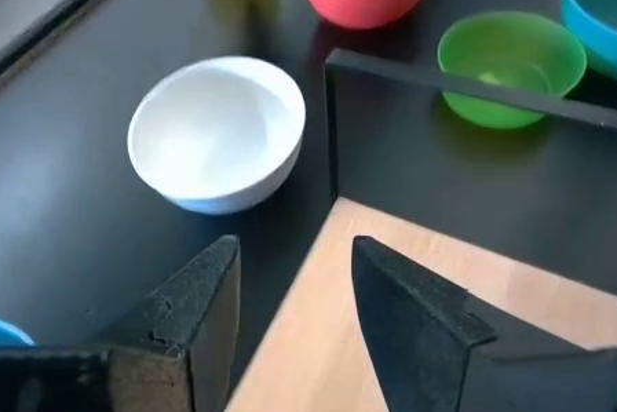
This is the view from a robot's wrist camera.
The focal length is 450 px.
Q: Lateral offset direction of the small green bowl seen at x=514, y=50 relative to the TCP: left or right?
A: The answer is right.
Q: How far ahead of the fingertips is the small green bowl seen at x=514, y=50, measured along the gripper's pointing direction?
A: Something like 35.5 centimeters.
